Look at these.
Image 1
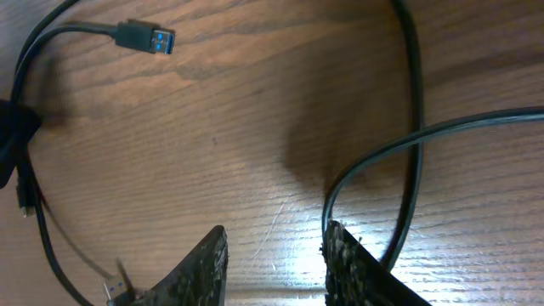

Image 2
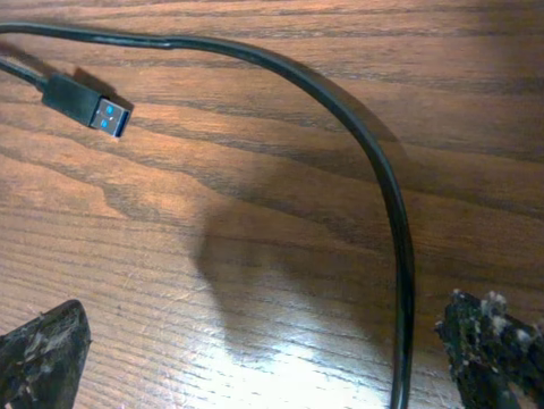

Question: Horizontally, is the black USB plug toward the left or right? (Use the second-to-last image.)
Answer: left

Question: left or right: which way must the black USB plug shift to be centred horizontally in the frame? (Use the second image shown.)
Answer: right

